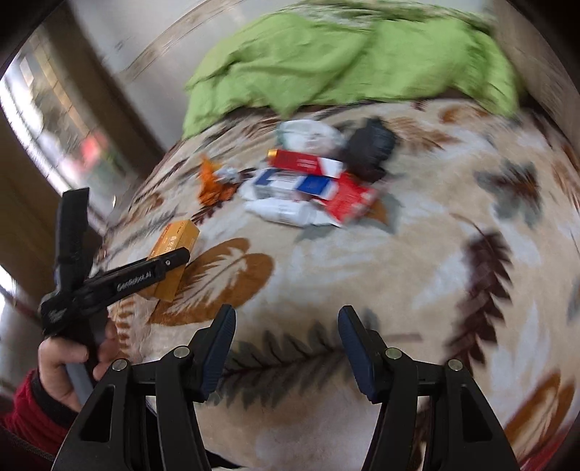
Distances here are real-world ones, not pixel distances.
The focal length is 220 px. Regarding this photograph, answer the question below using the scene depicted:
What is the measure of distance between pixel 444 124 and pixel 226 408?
0.529m

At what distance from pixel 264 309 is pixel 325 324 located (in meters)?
0.061

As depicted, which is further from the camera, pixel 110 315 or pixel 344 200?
pixel 110 315

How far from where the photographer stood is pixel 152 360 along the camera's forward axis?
0.678 ft

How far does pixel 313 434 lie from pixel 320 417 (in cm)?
1.6

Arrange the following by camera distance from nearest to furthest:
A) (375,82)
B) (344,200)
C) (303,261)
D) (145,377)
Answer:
1. (145,377)
2. (303,261)
3. (344,200)
4. (375,82)

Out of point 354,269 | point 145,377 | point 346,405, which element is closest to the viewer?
point 145,377

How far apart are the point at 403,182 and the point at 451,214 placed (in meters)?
0.077

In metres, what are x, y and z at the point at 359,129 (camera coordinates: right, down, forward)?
(0.091, -0.150, 0.236)

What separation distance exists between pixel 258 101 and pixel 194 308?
51.6cm

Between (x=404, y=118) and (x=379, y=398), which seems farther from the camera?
(x=404, y=118)

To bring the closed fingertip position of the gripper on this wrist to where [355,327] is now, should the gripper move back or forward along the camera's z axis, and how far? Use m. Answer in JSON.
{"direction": "back", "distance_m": 0.032}

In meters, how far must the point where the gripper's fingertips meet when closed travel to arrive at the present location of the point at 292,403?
0.084

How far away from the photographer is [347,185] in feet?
0.844

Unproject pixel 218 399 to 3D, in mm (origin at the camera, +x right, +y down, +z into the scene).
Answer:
(-61, 135, 161)

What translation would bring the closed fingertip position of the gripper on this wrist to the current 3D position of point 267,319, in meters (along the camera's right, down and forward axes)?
(-0.018, 0.027, 0.067)

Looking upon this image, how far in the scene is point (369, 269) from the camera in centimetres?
19.2

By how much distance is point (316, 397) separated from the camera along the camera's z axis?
5.52 inches

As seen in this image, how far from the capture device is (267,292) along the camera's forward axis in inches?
8.47

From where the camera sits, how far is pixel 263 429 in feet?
0.448

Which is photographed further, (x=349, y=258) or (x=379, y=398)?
(x=349, y=258)

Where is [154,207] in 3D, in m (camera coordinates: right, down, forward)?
(-0.316, -0.101, 0.458)

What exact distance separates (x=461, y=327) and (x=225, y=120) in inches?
30.32

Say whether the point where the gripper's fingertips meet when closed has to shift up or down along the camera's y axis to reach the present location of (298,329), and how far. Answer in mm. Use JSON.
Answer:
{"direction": "down", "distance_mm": 31}

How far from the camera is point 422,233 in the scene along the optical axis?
0.191m

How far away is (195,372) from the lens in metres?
0.065

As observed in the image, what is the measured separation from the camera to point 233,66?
0.441m
